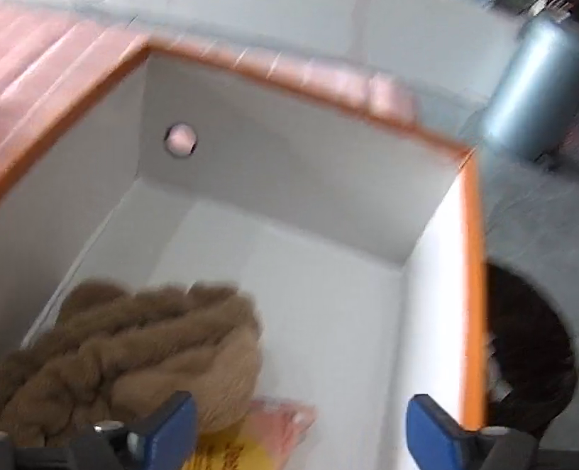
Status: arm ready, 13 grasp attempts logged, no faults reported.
> What's the distance from my viewpoint to the spot at [96, 254]? (Unit: mm)
319
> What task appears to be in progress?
The gripper appears to be picking up or placing items in an open container.
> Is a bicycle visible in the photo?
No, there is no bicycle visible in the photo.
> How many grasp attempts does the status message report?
13 grasp attempts.
> I need to know which is nearer the camera, the brown fluffy plush toy @ [142, 354] or the spot at [353, 93].
brown fluffy plush toy @ [142, 354]
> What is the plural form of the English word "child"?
The plural form of "child" is "children".
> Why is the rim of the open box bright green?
The rim is orange, not green.
